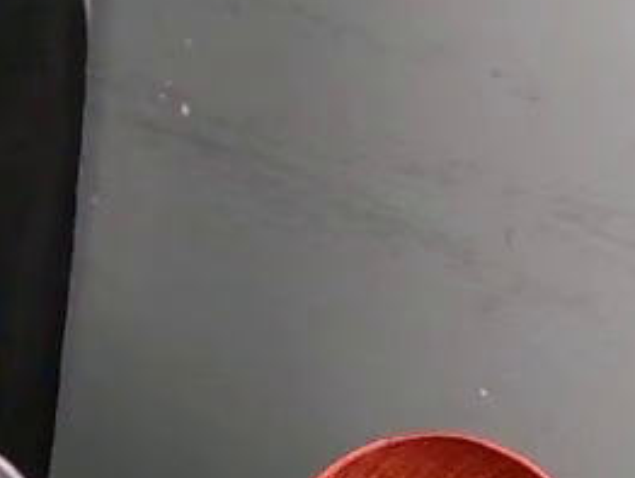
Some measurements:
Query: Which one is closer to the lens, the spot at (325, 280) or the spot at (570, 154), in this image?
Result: the spot at (570, 154)
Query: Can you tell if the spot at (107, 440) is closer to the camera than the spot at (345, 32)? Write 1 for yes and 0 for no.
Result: 0
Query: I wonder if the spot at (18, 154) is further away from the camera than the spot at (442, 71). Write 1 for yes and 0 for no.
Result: 1
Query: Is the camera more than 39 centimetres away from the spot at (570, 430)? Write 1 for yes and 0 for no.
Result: 1
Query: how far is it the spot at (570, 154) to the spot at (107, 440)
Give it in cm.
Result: 55.3 centimetres
